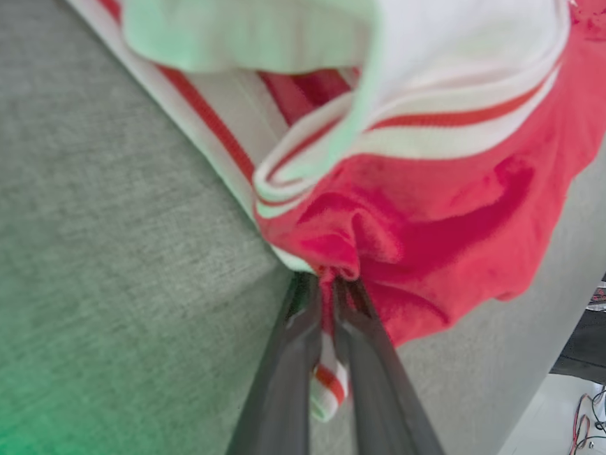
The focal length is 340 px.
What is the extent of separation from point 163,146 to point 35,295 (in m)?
0.04

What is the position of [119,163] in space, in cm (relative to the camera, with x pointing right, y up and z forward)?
(-3.8, 1.3, 7.2)

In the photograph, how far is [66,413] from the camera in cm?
7.4

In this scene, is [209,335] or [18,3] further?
[209,335]

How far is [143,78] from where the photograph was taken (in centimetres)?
7.2

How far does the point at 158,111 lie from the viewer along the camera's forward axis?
2.93 inches

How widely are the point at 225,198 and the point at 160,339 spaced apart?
0.115ft

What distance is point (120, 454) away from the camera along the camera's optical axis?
80 millimetres

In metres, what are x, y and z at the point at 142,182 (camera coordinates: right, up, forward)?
(-0.034, 0.010, 0.075)

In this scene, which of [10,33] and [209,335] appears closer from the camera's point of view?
[10,33]

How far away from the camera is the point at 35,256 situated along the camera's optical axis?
0.07m

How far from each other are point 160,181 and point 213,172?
0.01 metres

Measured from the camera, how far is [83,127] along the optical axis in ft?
0.23

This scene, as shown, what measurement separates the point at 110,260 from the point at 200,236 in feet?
0.06

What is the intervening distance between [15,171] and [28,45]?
0.93 inches

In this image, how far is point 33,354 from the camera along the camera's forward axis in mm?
69

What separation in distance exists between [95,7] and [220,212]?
0.05 meters

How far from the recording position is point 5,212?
0.07 metres

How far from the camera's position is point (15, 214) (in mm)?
66

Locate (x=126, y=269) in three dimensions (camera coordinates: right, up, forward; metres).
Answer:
(-0.037, -0.009, 0.075)
